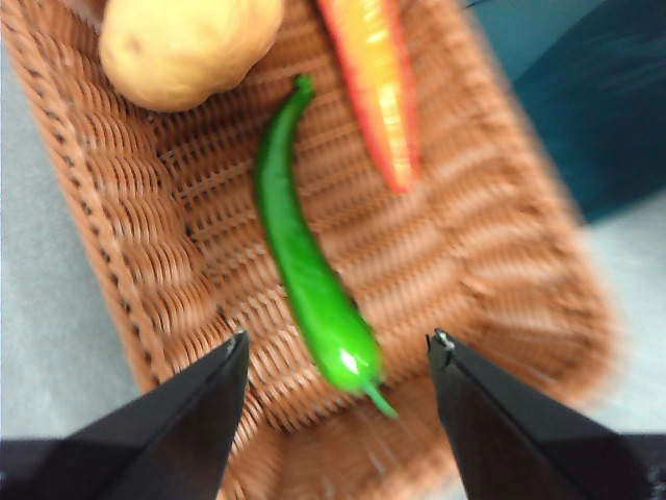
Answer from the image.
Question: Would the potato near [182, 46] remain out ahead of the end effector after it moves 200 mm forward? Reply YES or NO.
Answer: NO

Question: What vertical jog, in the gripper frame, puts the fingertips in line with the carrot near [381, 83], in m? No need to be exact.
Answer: up by 0.07 m

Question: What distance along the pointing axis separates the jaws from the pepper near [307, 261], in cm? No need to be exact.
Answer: about 10 cm

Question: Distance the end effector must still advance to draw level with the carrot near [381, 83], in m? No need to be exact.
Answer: about 0.14 m

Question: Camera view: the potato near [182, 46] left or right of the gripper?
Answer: left

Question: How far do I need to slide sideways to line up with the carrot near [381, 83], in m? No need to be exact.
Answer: right by 0.02 m

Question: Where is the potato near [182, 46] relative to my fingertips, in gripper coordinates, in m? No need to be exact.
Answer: left by 0.07 m / up by 0.08 m / forward by 0.12 m

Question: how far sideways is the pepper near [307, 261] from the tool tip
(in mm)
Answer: left by 16 mm

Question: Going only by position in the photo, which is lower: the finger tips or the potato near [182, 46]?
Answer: the finger tips

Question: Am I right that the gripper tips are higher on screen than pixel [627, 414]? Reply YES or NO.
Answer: YES

